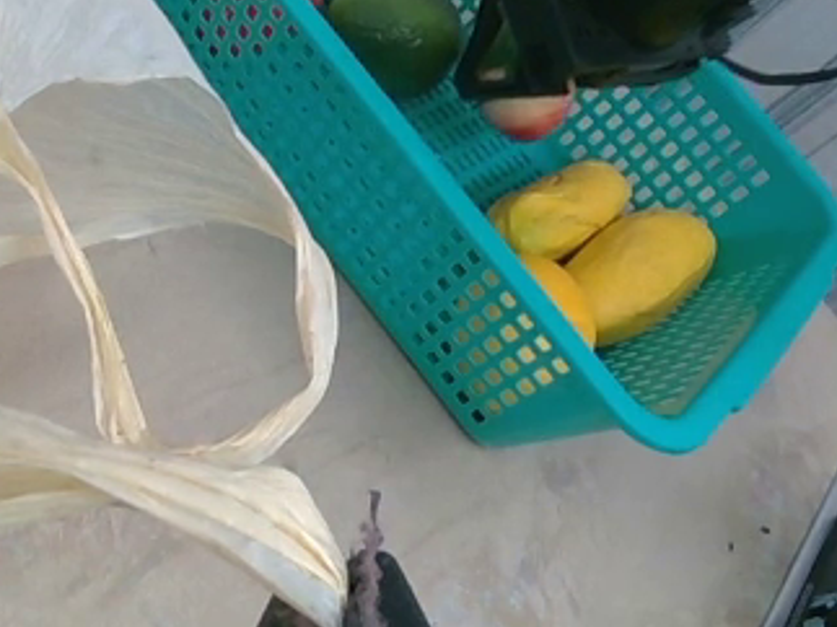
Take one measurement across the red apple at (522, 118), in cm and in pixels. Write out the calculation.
Real size ≈ 4.0 cm
Edge pixels: (488, 121), (566, 116)
Size in pixels = √((566 − 488)² + (121 − 116)²) = 78 px
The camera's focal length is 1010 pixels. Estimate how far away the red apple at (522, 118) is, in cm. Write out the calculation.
Depth = focal length × real size ÷ size in pixels = 1010 × 4.0 ÷ 78 = 51.8 cm
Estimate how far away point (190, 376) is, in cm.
40.2
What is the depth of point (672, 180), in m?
0.568
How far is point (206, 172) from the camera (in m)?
0.304
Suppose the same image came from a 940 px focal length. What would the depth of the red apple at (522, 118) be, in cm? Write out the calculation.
Depth = focal length × real size ÷ size in pixels = 940 × 4.0 ÷ 78 = 48.2 cm
